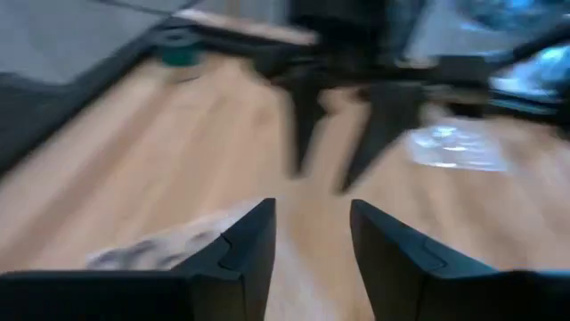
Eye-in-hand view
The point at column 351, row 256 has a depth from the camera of 26.6 cm.
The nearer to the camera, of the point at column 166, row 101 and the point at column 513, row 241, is the point at column 513, row 241.
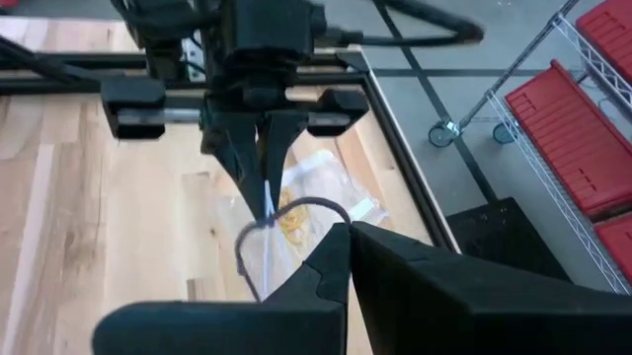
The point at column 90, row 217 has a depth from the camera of 40.9 cm.
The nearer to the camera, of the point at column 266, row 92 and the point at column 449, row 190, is the point at column 266, row 92.
